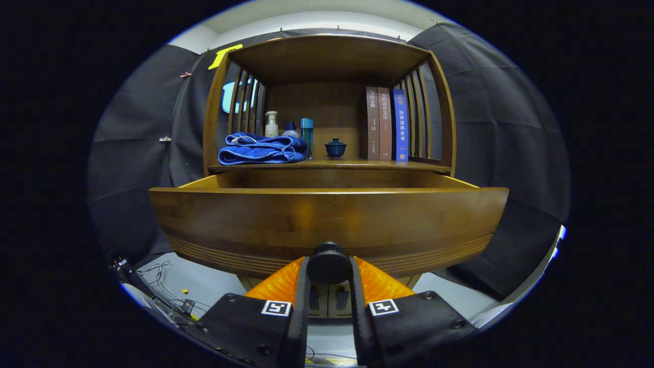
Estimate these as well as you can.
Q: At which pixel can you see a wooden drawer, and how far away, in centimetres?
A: [327, 225], 14.4 centimeters
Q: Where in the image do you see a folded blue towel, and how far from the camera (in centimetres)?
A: [262, 148], 30.7 centimeters
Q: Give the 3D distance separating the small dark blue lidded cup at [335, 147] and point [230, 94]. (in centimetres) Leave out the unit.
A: 94.7
